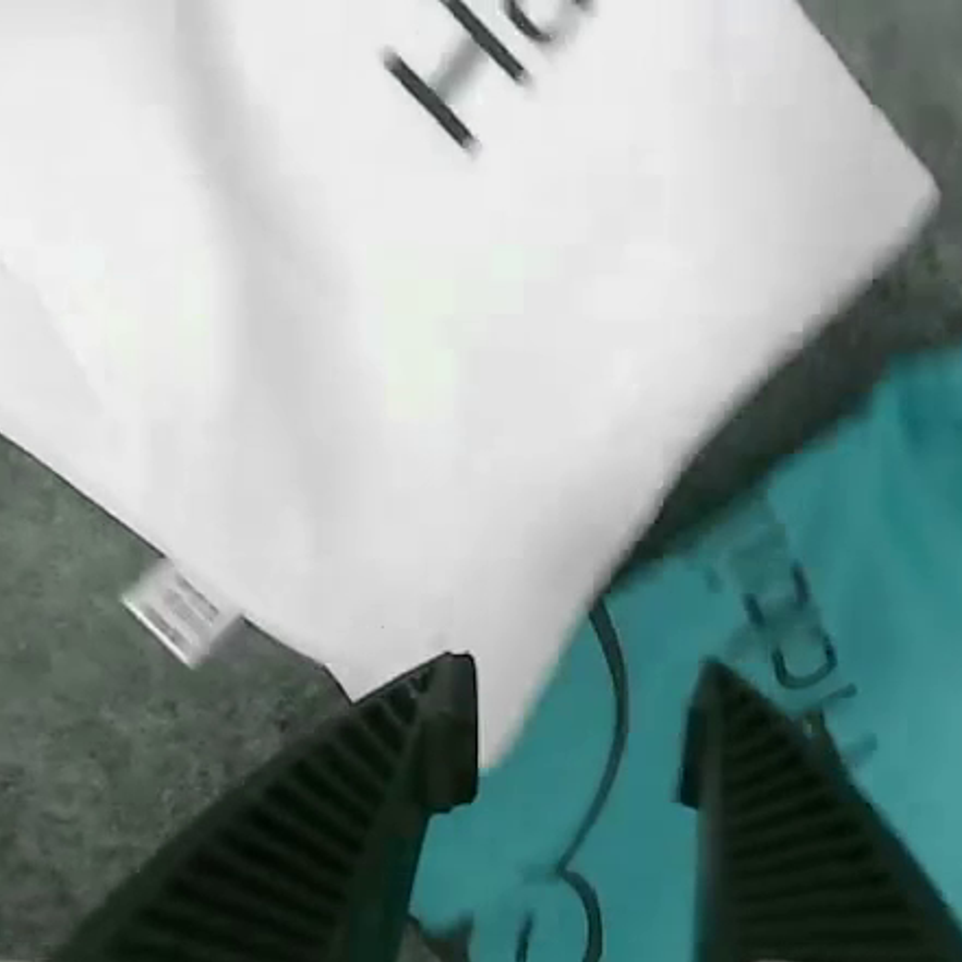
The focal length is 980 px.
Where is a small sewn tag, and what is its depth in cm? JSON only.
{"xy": [177, 609], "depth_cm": 17.7}
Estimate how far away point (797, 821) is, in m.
0.098
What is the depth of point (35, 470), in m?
0.165
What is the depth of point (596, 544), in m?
0.190
